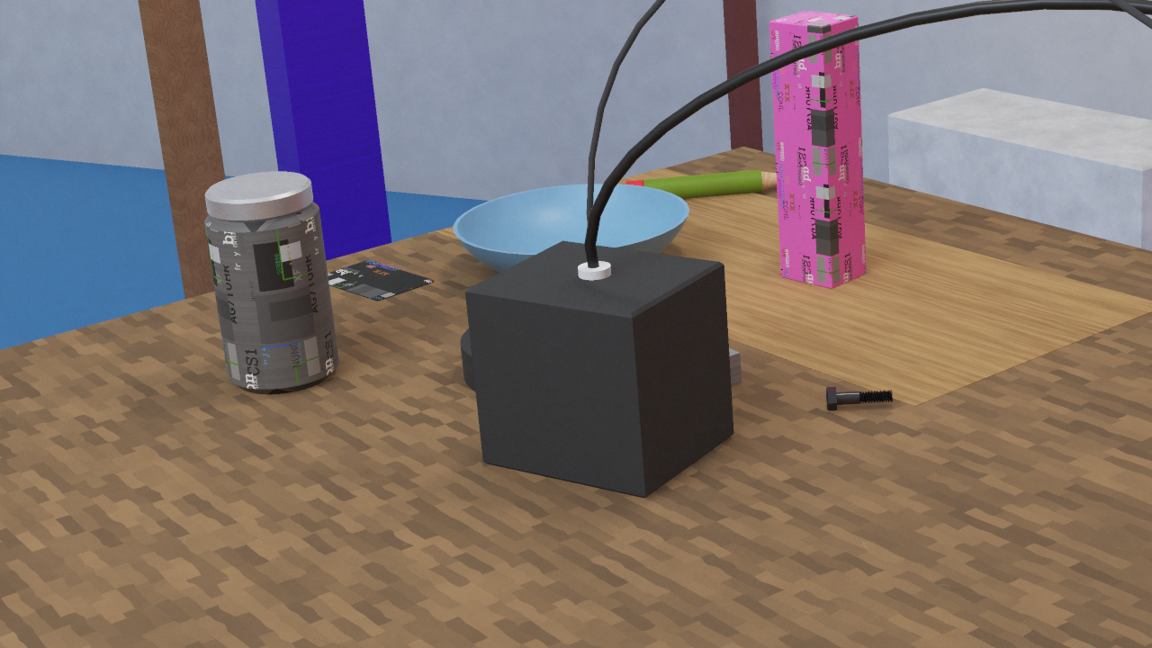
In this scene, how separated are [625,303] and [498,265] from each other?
1.182 feet

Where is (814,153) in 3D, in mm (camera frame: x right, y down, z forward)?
(165, -118, 1349)

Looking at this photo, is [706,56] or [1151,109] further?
[706,56]

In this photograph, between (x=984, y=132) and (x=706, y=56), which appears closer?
(x=984, y=132)

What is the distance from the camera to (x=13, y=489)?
3.807 ft

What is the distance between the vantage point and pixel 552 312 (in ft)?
3.51

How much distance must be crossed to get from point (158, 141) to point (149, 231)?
58.0 centimetres

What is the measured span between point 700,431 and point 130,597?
0.33 meters

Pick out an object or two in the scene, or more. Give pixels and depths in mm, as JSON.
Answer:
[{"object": "jar", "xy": [271, 282], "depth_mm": 1240}, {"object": "box", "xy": [818, 152], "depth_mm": 1347}]

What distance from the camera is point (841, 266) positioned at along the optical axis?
137.8 cm

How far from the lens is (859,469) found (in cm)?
109.1

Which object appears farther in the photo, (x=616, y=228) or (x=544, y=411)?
(x=616, y=228)

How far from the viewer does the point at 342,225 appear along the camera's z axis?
2948mm

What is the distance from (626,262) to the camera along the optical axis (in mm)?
1122

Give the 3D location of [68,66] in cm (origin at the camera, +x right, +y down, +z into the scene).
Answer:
(-134.4, -68.3, 518.1)

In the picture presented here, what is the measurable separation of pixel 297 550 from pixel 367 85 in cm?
193.2

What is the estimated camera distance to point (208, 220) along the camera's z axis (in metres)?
1.25

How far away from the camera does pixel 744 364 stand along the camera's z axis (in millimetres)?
1255
